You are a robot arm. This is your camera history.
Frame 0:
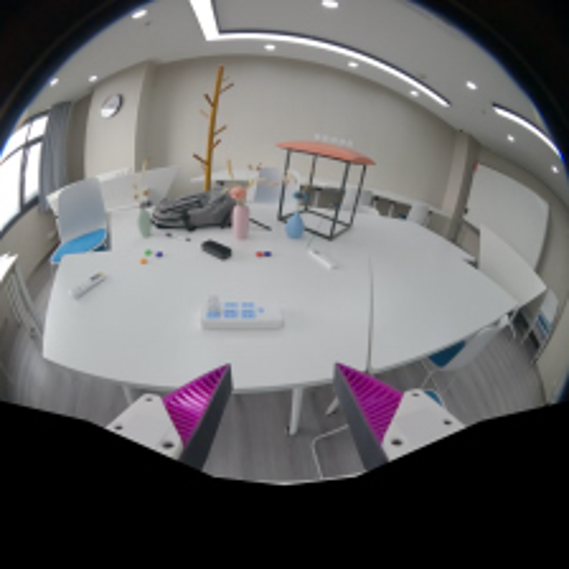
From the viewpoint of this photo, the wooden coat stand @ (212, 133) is 123.7 centimetres away.
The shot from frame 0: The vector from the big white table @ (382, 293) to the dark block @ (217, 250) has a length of 65.4 centimetres.
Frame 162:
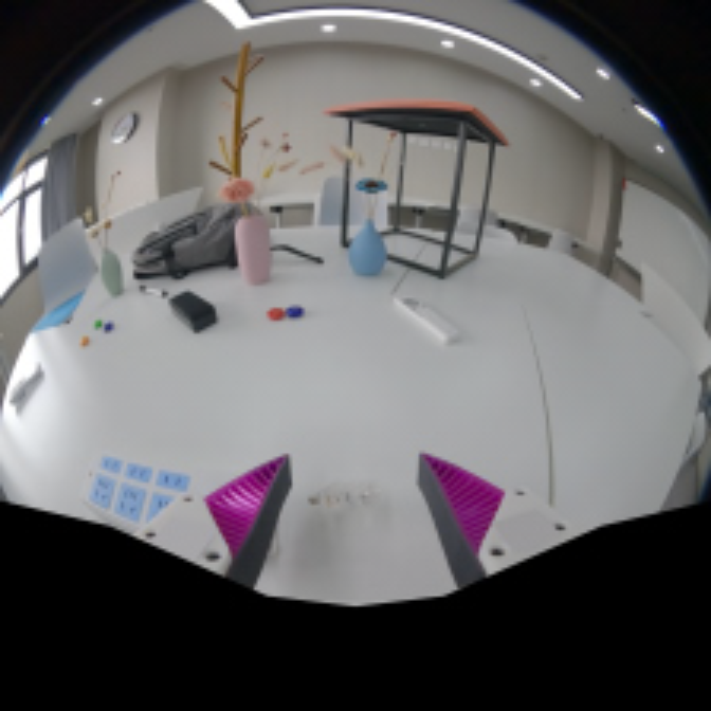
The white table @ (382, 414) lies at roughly 31.6 centimetres from the camera.
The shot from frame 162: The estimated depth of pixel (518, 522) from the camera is 7.3 centimetres.
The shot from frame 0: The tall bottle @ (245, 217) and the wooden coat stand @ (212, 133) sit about 88.4 centimetres from each other.
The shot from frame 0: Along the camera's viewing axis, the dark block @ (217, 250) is 82.6 centimetres out.
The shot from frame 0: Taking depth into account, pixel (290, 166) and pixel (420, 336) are 290.4 centimetres apart.
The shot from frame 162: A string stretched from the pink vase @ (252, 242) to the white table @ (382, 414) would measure 45.2 centimetres.
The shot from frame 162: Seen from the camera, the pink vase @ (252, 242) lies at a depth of 53.1 centimetres.
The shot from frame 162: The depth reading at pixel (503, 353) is 42.4 centimetres.
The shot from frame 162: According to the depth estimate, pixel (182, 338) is 41.7 centimetres from the camera.
